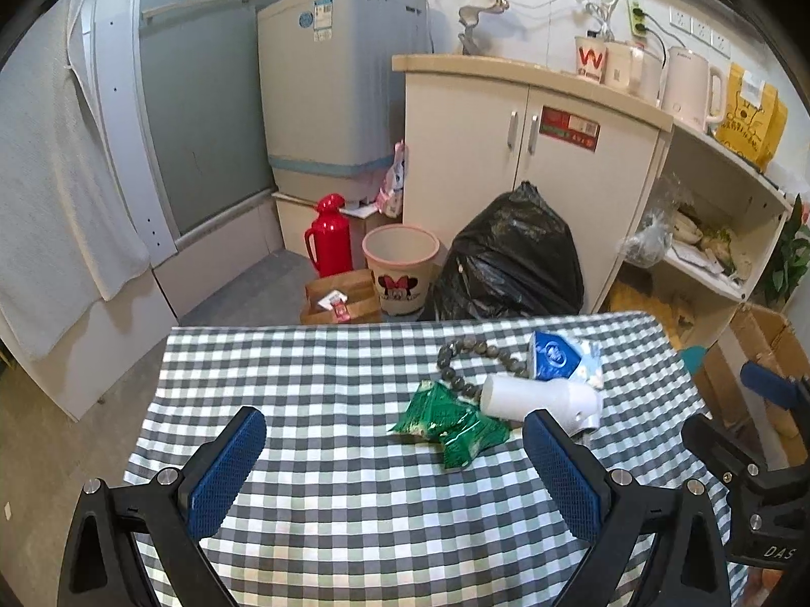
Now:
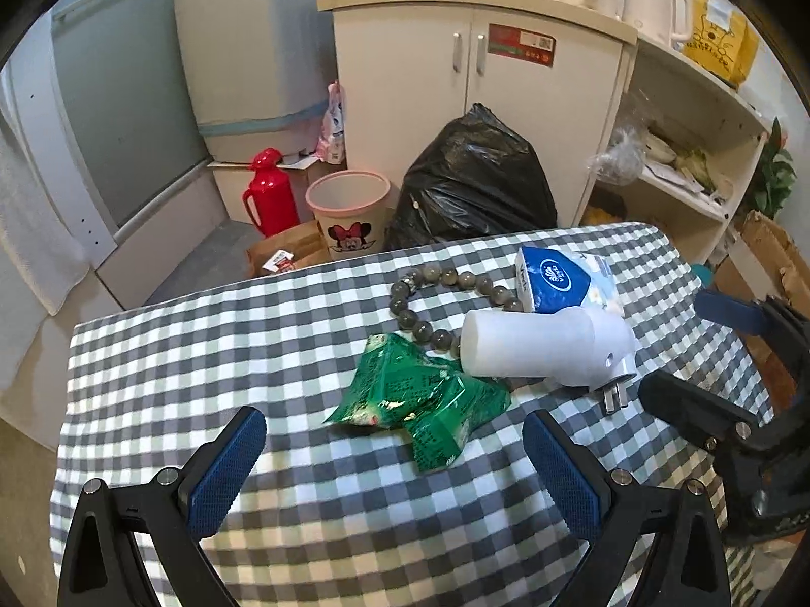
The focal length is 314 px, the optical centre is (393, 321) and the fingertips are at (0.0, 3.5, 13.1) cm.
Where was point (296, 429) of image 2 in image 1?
[365, 434]
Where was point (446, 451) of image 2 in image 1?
[463, 457]
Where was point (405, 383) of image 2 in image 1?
[444, 413]
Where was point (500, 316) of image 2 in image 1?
[509, 380]
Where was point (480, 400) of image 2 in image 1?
[488, 431]
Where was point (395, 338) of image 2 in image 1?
[439, 385]
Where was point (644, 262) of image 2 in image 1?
[635, 346]
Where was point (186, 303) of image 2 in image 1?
[284, 334]
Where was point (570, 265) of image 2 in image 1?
[567, 348]
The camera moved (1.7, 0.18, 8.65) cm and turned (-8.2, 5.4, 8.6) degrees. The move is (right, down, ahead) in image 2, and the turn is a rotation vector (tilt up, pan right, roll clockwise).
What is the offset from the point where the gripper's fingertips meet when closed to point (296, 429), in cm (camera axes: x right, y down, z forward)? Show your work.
Same point in image 1: (365, 434)
Lens distortion: too large to triangulate
Depth ≈ 14.5 cm
Right of the camera ≈ -4.9 cm
Down from the camera ≈ 5.3 cm
Offset = (right, down, depth) − fingertips = (-4.9, 5.3, 14.5) − (0.0, 3.5, 13.1) = (-4.9, 1.8, 1.4) cm
Between the fingers? no
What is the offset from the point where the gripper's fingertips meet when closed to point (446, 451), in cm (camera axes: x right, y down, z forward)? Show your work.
Same point in image 1: (463, 457)
Lens distortion: too large to triangulate
Depth ≈ 12.1 cm
Right of the camera ≈ 2.2 cm
Down from the camera ≈ 5.4 cm
Offset = (right, down, depth) − fingertips = (2.2, 5.4, 12.1) − (0.0, 3.5, 13.1) = (2.2, 1.9, -1.0) cm
Between the fingers? maybe
